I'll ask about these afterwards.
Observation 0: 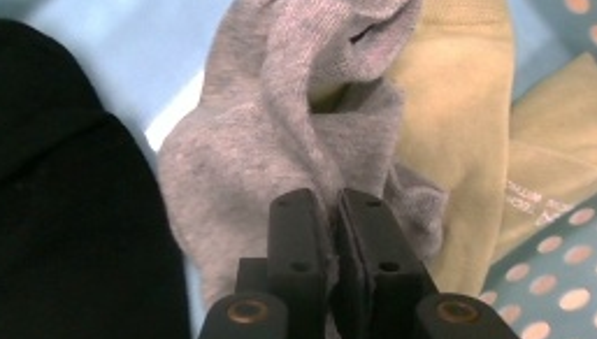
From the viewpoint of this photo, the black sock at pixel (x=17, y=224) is 6.5 in away.
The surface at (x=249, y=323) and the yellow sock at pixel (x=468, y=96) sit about 5.5 in from each other.
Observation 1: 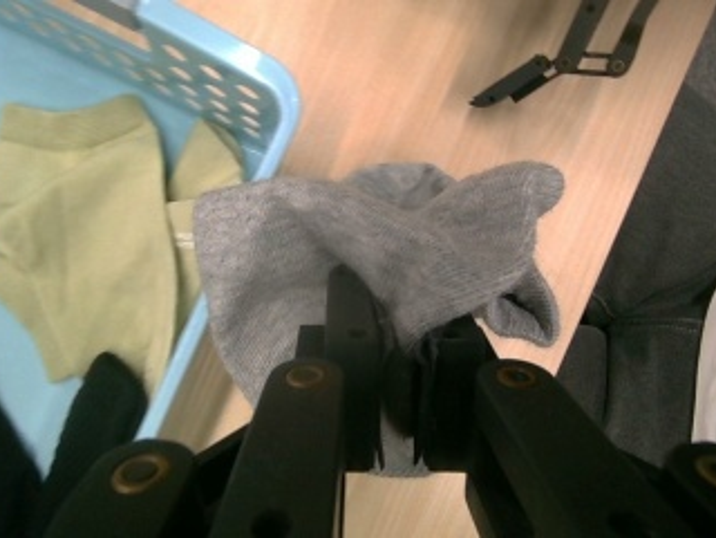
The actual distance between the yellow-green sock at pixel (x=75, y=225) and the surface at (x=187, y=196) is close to 2.1 in.
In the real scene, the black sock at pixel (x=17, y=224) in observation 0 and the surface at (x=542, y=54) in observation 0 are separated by 7.9 in, point to point.
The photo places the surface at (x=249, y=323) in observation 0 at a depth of 2.7 in.
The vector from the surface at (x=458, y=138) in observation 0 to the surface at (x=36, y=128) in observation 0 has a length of 5.7 in.
